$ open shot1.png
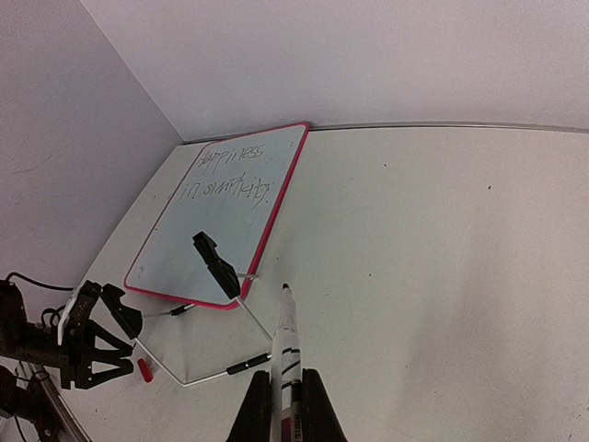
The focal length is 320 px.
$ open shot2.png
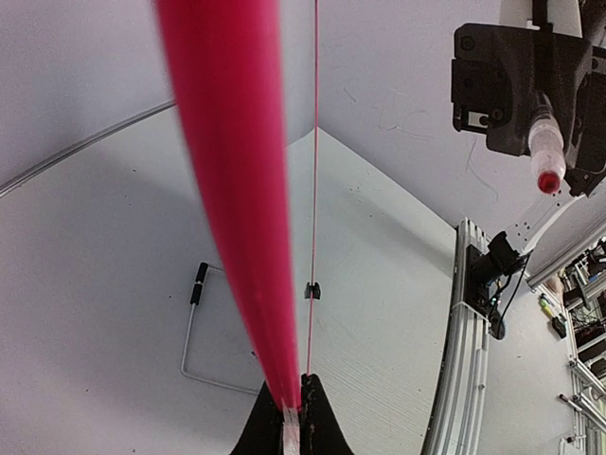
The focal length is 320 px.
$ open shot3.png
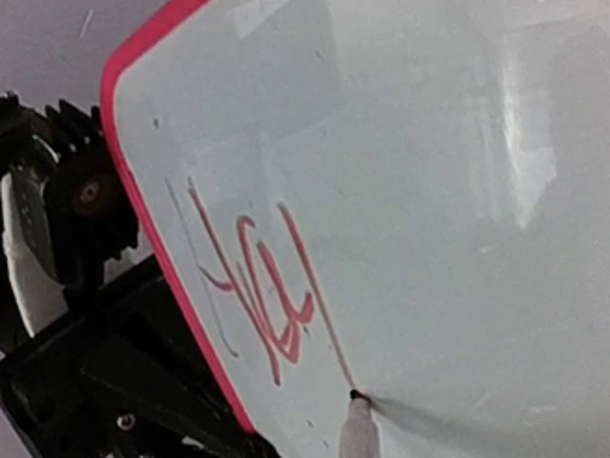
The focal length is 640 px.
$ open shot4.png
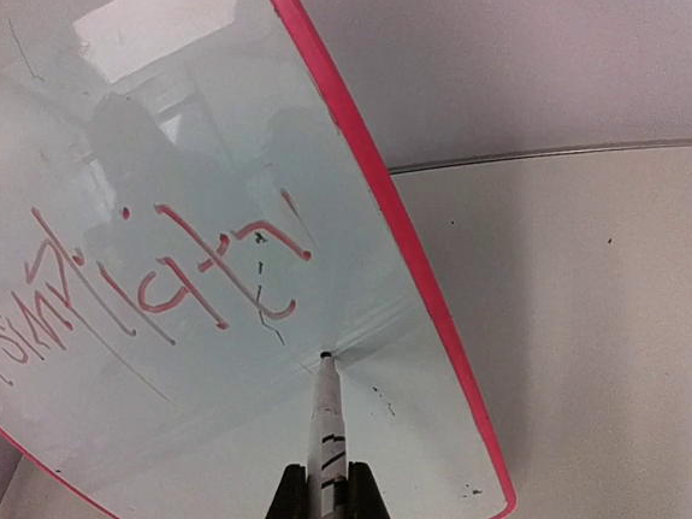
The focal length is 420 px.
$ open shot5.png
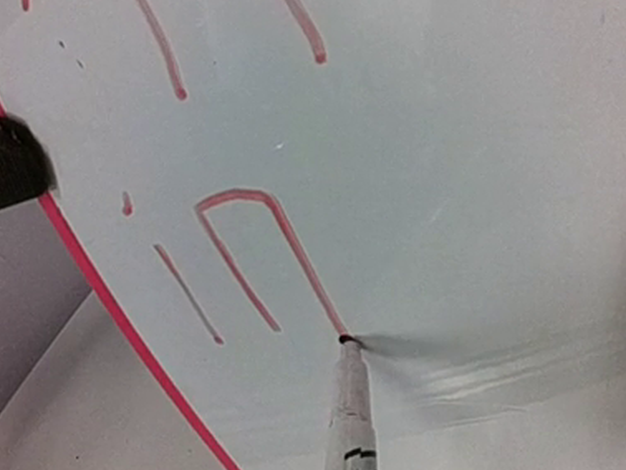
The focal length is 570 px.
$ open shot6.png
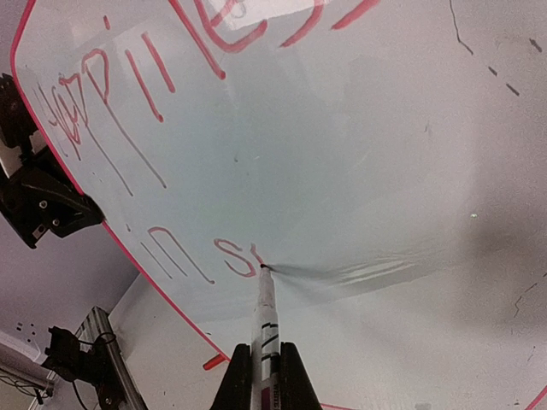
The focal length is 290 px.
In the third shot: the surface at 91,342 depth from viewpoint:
8.3 inches.
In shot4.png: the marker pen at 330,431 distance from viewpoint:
4.0 inches.
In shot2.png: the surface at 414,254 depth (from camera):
24.9 inches.
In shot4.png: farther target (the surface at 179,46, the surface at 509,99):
The surface at 509,99.
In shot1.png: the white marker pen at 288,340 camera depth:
4.1 inches.
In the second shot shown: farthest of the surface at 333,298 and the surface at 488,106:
The surface at 333,298.
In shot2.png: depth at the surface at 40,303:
11.3 inches.
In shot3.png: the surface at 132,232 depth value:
8.4 inches.
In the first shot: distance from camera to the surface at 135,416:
14.7 inches.
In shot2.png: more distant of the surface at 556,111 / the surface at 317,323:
The surface at 317,323.
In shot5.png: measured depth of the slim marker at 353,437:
4.1 inches.
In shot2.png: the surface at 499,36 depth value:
4.4 inches.
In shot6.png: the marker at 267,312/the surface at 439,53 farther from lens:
The marker at 267,312.
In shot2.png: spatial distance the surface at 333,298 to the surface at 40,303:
16.0 inches.
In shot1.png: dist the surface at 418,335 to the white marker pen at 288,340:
10.1 inches.
